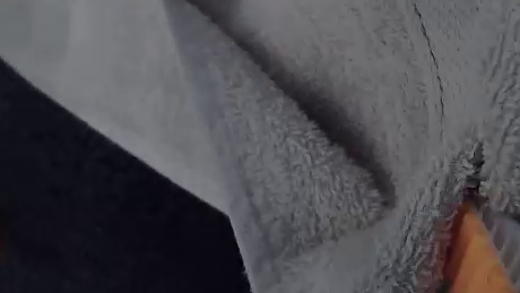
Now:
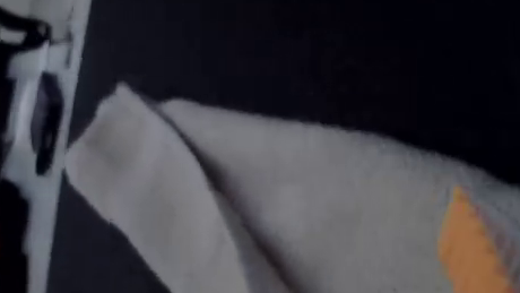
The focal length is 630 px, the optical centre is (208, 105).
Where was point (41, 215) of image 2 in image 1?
out of view
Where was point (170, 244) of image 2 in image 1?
[31, 32]
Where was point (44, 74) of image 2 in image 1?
out of view
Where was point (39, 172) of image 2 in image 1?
out of view
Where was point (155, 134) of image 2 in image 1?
out of view
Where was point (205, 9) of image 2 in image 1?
out of view
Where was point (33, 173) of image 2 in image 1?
out of view
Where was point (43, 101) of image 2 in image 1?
out of view
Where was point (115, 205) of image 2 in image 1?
out of view
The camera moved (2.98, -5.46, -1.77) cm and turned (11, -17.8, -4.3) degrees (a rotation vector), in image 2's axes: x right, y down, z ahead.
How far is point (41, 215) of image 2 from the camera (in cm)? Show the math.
Match in image 1: out of view, so can't triangulate
Estimated depth: about 86.1 cm
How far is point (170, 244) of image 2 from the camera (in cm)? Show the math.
Match in image 1: (31, 32)
Lens distortion: too large to triangulate
Estimated depth: about 33.1 cm
